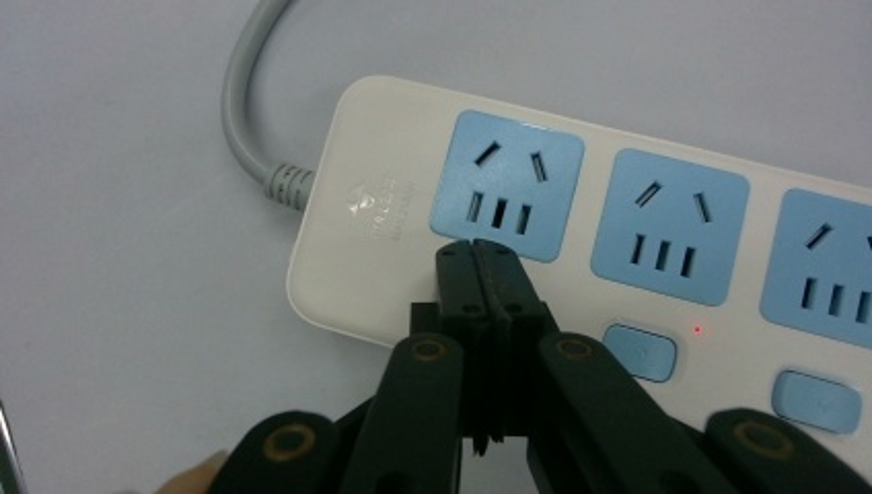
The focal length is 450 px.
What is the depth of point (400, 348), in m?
0.07
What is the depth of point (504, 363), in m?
0.08
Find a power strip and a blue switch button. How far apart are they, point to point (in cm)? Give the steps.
Power strip: pixel (694, 250), depth ≈ 11.1 cm
Blue switch button: pixel (813, 400), depth ≈ 10.5 cm
Offset across the image ≈ 4.4 cm
Depth offset = 11.1 - 10.5 = 0.6 cm
Straight-line distance = √(offset across the image² + depth offset²) = √(4.4² + 0.6²) = 4.4 cm
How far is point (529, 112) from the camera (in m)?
0.12
